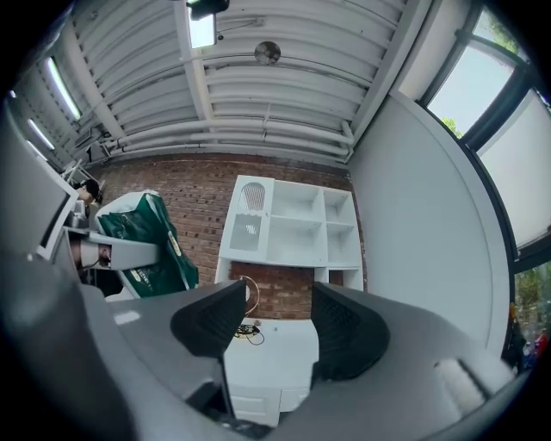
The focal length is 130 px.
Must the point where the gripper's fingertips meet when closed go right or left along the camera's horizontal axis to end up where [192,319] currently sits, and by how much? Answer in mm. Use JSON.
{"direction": "left", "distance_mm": 31}

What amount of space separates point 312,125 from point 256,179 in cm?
112.5

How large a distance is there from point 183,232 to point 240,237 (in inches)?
27.57

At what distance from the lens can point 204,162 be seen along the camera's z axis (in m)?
1.400

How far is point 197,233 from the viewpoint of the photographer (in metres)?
1.072

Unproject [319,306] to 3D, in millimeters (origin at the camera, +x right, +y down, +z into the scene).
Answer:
(31, 64, 82)

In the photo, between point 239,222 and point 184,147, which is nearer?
point 239,222

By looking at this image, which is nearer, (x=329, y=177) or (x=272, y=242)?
(x=272, y=242)

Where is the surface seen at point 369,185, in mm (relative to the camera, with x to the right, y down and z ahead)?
(962, -344, 1169)

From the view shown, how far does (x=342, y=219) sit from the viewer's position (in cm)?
109.7

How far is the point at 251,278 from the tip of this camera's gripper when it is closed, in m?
0.987

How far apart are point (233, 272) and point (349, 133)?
1.814 m

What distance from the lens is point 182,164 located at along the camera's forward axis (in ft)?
4.478

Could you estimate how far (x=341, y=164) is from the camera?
156.1cm

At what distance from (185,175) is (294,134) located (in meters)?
1.325

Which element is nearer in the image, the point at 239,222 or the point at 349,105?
the point at 239,222

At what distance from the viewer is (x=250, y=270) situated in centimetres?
99.5

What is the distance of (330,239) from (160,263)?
45.66 inches

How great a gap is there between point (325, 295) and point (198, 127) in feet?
5.544

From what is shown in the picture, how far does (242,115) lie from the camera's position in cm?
131.5

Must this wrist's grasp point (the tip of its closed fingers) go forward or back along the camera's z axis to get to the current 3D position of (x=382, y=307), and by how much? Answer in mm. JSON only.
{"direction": "back", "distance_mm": 64}

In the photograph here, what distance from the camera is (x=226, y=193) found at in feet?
4.132

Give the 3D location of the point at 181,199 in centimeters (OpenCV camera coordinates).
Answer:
(-102.0, -20.3, 118.3)

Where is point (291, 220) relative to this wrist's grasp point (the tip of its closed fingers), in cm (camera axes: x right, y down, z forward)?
(10.6, -3.6, 82.1)

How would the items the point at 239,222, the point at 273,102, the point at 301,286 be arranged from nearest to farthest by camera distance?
the point at 239,222 < the point at 301,286 < the point at 273,102

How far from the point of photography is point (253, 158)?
4.855 feet

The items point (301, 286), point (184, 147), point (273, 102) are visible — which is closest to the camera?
point (301, 286)
